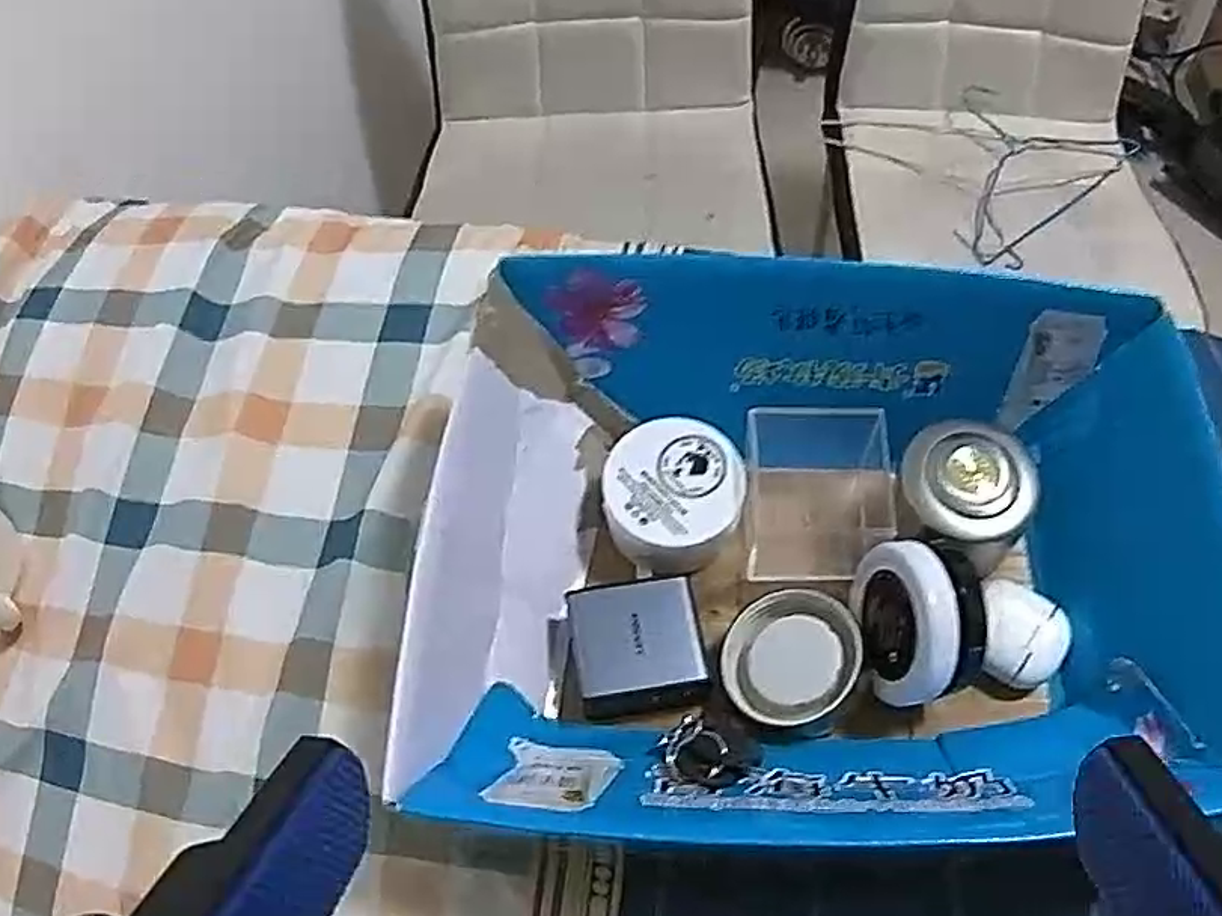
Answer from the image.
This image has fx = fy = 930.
From the white jar near (674, 482) to the blue carton near (1179, 512): what is the 3D move in camera-relative left/right, up/down and forward/back? Give it in mm.
Answer: Right 228 mm, then down 14 mm, then back 50 mm
With fingers that open to 30 mm, is the white jar narrow enough for the gripper to close around it? Yes or no?
Answer: No
